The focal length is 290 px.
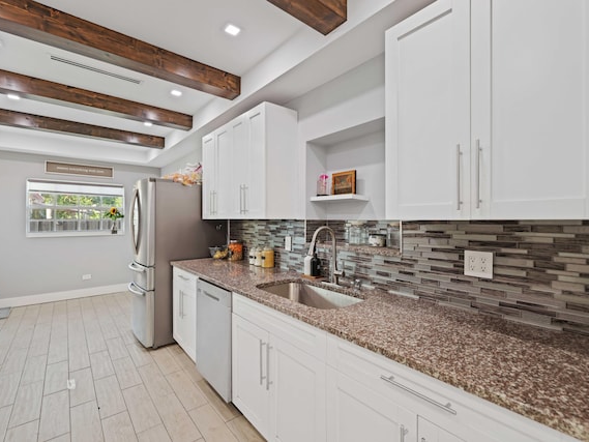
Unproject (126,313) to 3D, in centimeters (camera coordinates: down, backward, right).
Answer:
(135, -439, -245)

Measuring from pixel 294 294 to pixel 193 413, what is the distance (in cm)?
109

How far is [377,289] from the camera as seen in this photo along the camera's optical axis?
1868 millimetres

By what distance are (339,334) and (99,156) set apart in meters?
5.65

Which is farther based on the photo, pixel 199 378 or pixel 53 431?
pixel 199 378

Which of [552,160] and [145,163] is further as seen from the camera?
[145,163]

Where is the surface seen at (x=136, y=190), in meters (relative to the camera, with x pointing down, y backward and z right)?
(-0.33, -3.33, -1.76)

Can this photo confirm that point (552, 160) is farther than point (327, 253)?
No

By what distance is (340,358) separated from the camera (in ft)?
4.08

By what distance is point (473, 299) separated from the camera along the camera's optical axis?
1.40 meters

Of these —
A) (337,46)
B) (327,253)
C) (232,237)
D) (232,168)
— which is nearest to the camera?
(337,46)

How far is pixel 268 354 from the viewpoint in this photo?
1.68 meters

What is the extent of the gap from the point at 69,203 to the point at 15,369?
331 cm

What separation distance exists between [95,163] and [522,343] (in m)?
6.48

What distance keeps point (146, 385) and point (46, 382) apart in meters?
0.88

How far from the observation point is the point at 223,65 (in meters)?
2.51

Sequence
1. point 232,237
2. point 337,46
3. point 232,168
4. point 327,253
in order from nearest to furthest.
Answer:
point 337,46
point 327,253
point 232,168
point 232,237

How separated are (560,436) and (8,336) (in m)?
4.97

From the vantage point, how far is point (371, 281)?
192cm

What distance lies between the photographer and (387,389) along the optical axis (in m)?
1.06

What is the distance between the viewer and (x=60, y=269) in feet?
16.8

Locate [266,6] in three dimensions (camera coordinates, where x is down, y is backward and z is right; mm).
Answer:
(-1338, -1826, -171)

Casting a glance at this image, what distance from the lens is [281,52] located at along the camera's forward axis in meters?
2.18
